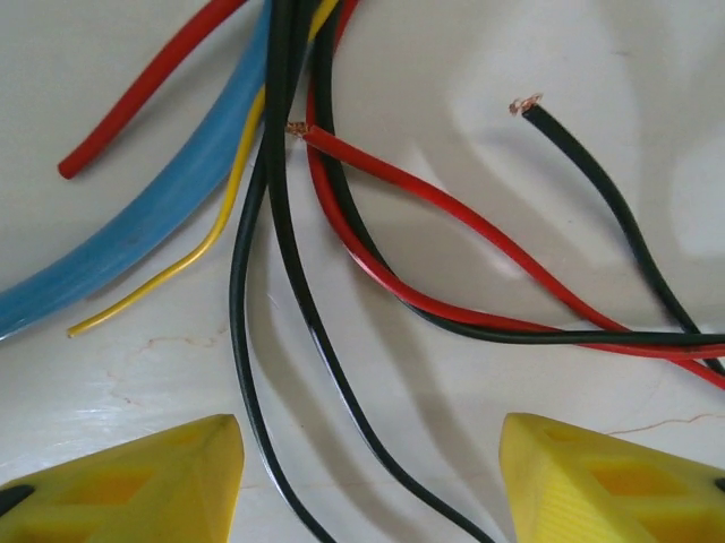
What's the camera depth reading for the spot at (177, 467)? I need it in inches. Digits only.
2.7

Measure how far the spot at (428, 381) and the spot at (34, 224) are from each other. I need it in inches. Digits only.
3.7

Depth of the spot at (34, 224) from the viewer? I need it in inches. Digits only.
3.4

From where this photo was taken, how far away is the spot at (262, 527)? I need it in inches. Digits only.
5.1

